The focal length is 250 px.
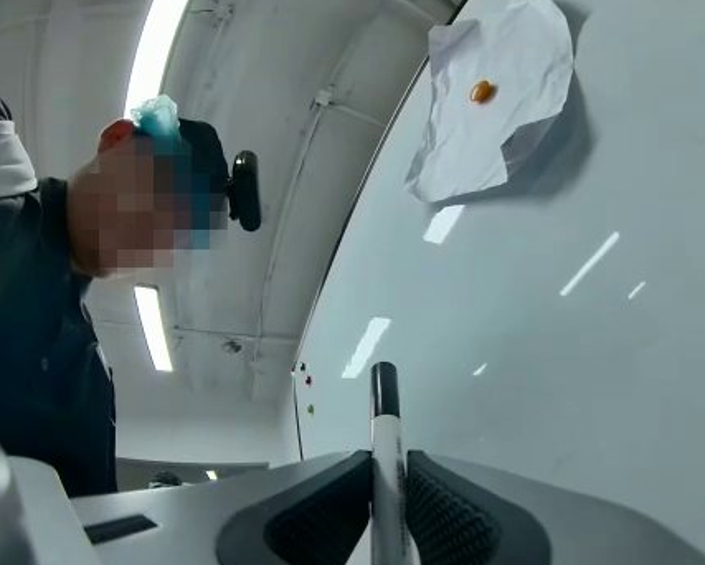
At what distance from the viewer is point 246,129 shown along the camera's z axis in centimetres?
179.0

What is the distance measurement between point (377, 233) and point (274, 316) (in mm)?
2721

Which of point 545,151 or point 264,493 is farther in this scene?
point 545,151

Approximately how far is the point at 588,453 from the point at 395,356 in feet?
0.81

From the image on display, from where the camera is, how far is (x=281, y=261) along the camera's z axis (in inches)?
99.14

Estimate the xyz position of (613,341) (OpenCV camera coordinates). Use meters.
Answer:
(0.156, 0.028, 0.100)

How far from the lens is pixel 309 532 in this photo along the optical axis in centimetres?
5.7

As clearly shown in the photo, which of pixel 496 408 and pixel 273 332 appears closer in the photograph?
pixel 496 408

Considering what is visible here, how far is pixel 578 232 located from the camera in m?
0.14

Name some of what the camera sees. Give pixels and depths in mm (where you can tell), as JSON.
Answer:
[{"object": "marker", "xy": [388, 524], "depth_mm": 75}, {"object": "orange magnet", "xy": [484, 90]}]

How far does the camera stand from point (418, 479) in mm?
78

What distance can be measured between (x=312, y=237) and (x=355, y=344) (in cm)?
206.2

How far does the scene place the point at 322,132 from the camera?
1858mm

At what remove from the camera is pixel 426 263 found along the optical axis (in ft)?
0.97

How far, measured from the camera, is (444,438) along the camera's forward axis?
0.21m

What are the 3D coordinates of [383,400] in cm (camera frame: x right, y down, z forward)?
(1.4, 5.6, 11.0)

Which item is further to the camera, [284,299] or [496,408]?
[284,299]

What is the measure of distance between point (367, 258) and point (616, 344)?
1.297 feet
